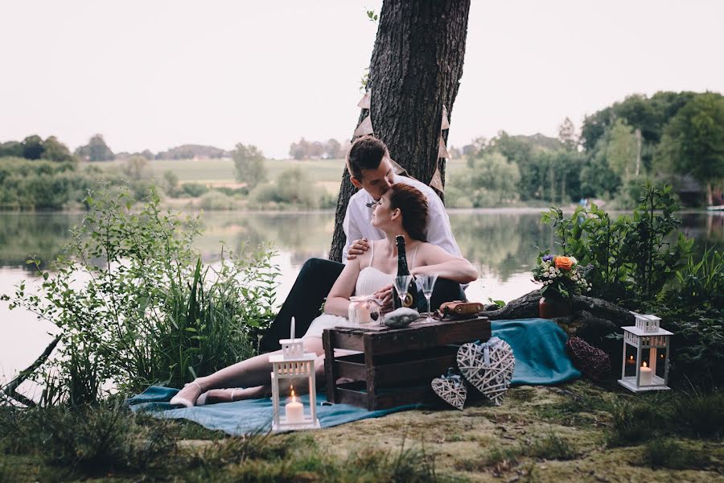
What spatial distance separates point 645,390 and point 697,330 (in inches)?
20.4

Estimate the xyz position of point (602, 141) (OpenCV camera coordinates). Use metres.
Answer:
(7.78, -3.23, 22.20)

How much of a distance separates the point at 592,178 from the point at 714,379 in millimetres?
19488

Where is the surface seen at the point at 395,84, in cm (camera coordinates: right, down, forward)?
(24, -111, 486)

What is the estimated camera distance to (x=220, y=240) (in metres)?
4.97

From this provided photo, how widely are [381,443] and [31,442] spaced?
1.31m

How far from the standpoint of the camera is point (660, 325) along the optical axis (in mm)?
3963

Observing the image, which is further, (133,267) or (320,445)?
(133,267)

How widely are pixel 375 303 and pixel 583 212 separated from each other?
2.22 m

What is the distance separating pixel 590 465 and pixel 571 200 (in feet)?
60.6

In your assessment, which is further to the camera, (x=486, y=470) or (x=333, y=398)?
(x=333, y=398)

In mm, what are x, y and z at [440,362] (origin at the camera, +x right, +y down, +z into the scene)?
(378, 583, 3309)

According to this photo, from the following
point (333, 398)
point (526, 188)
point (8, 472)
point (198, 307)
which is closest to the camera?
point (8, 472)

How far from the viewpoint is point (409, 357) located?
347cm

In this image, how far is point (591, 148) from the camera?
74.4ft

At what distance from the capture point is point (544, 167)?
18969 millimetres

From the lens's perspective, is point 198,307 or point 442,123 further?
point 442,123

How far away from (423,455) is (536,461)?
469mm

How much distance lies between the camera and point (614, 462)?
2.42 m

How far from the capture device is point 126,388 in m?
4.07

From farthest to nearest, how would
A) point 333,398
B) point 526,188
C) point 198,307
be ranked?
point 526,188
point 198,307
point 333,398

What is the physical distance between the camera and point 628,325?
4.15 metres

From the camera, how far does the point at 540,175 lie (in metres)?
18.8
